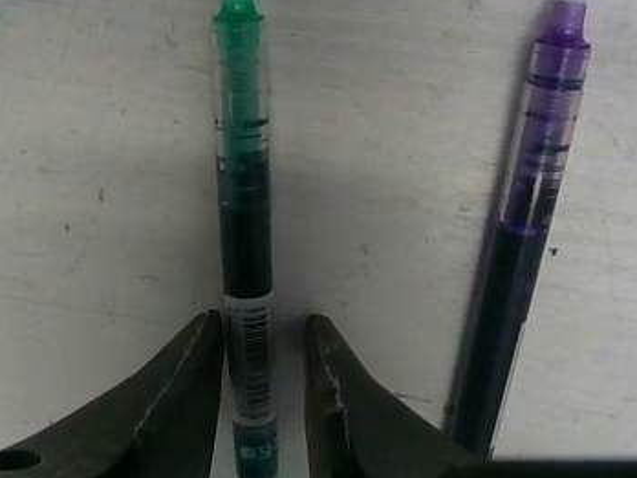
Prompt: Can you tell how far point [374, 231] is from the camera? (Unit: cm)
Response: 14.1 centimetres

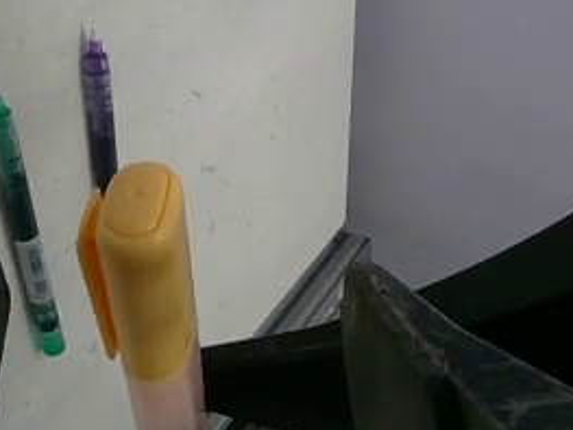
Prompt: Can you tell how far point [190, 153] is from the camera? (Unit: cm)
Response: 43.4 centimetres

